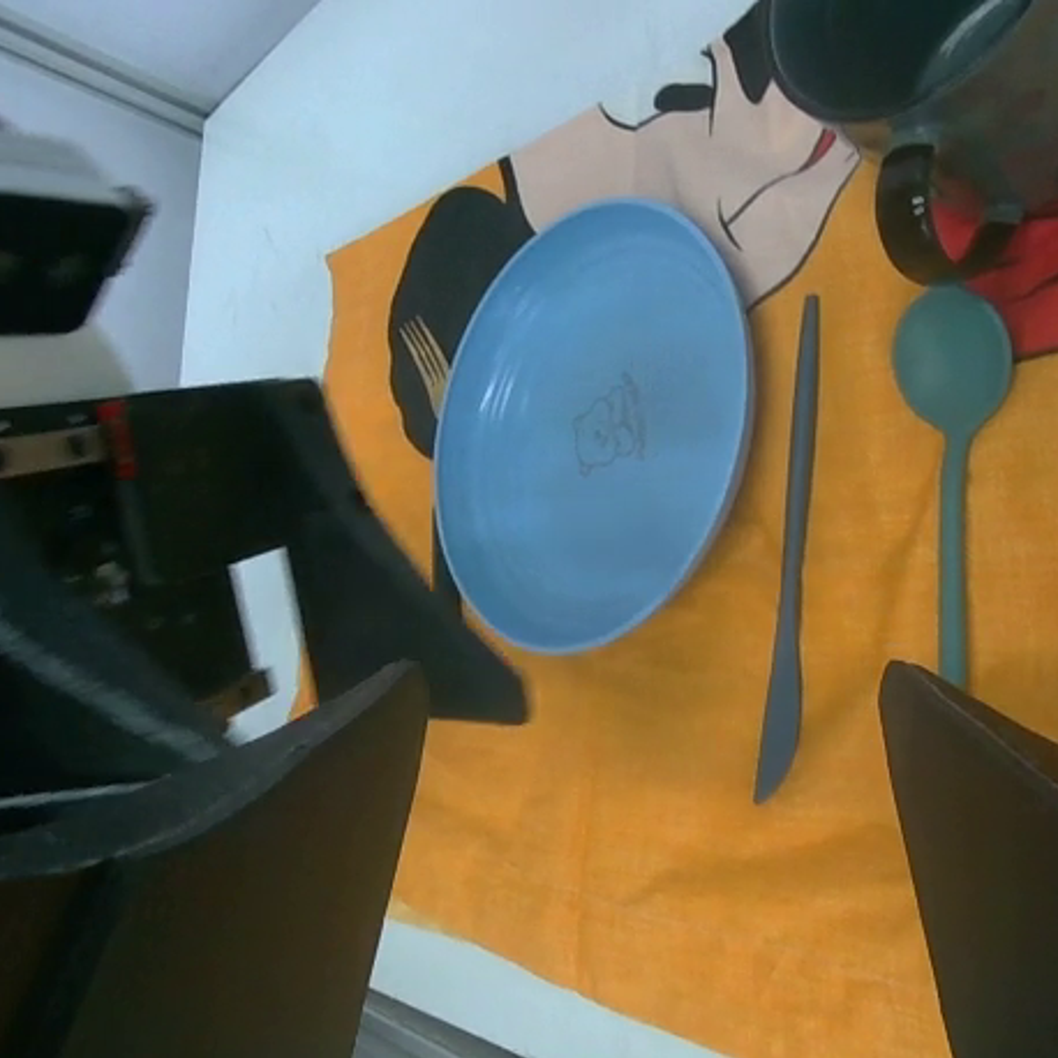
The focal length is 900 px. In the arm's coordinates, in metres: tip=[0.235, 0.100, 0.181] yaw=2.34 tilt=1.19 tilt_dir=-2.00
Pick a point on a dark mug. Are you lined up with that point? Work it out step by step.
Dark mug: pixel (987, 105)
Where the gripper would land if lowered vertically: (1024, 689)
Gap right in the image ≈ 0.027 m (measured parallel to the ground, though from here the point appears left of the landing spot)
Gap up in the image ≈ 0.145 m
Image right, in the arm's axes = (cos(yaw), sin(yaw)) = (cos(2.34), sin(2.34)) = (-0.696, 0.718)
Image up, in the arm's axes = (-sin(yaw), cos(yaw)) = (-0.718, -0.696)
Move = gap right × image right + gap up × image up = 0.027 × (-0.696, 0.718) + 0.145 × (-0.718, -0.696) = (-0.123, -0.082) m
New position = tip + move = (0.235, 0.100) + (-0.123, -0.082) = (0.112, 0.018) m
Length of the move = √((-0.123)² + (-0.082)²) = 0.148 m
Lined up (within 0.02 m)? 0.148 ≥ 0.02, so no
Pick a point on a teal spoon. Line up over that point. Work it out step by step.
Teal spoon: pixel (952, 345)
Where the gripper would land if lowered vertically: (1024, 689)
Gap right in the image ≈ -0.008 m
Gap up in the image ≈ 0.107 m
Image right, in the arm's axes = (cos(yaw), sin(yaw)) = (cos(2.34), sin(2.34)) = (-0.696, 0.718)
Image up, in the arm's axes = (-sin(yaw), cos(yaw)) = (-0.718, -0.696)
Move = gap right × image right + gap up × image up = -0.008 × (-0.696, 0.718) + 0.107 × (-0.718, -0.696) = (-0.071, -0.080) m
New position = tip + move = (0.235, 0.100) + (-0.071, -0.080) = (0.164, 0.020) m
Length of the move = √((-0.071)² + (-0.080)²) = 0.107 m
Already lined up (within 0.02 m)? 0.107 ≥ 0.02, so no
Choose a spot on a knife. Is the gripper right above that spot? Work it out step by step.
Knife: pixel (781, 703)
Where the gripper would land if lowered vertically: (1024, 689)
Gap right in the image ≈ -0.088 m
Gap up in the image ≈ -0.002 m
Image right, in the arm's axes = (cos(yaw), sin(yaw)) = (cos(2.34), sin(2.34)) = (-0.696, 0.718)
Image up, in the arm's axes = (-sin(yaw), cos(yaw)) = (-0.718, -0.696)
Move = gap right × image right + gap up × image up = -0.088 × (-0.696, 0.718) + (-0.002) × (-0.718, -0.696) = (0.063, -0.062) m
New position = tip + move = (0.235, 0.100) + (0.063, -0.062) = (0.298, 0.038) m
Length of the move = √(0.063² + (-0.062)²) = 0.088 m
Lined up (within 0.02 m)? 0.088 ≥ 0.02, so no
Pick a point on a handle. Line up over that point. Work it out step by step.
Handle: pixel (906, 179)
Where the gripper would land if lowered vertically: (1024, 689)
Gap right in the image ≈ 0.007 m (measured parallel to the ground, though from here the point appears left of the landing spot)
Gap up in the image ≈ 0.131 m
Image right, in the arm's axes = (cos(yaw), sin(yaw)) = (cos(2.34), sin(2.34)) = (-0.696, 0.718)
Image up, in the arm's axes = (-sin(yaw), cos(yaw)) = (-0.718, -0.696)
Move = gap right × image right + gap up × image up = 0.007 × (-0.696, 0.718) + 0.131 × (-0.718, -0.696) = (-0.099, -0.086) m
New position = tip + move = (0.235, 0.100) + (-0.099, -0.086) = (0.136, 0.014) m
Length of the move = √((-0.099)² + (-0.086)²) = 0.131 m
Already lined up (within 0.02 m)? 0.131 ≥ 0.02, so no
